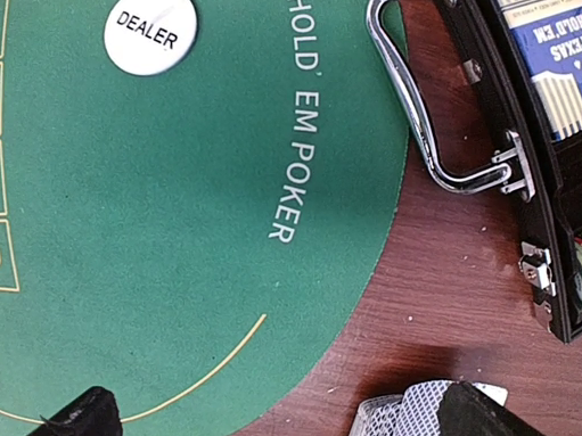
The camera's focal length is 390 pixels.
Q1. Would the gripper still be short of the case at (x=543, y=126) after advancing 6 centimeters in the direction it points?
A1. Yes

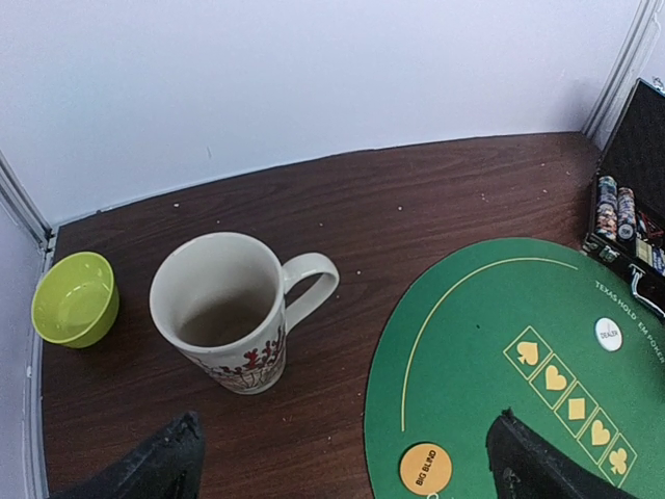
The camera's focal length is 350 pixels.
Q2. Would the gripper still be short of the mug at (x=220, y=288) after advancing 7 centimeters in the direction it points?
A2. Yes

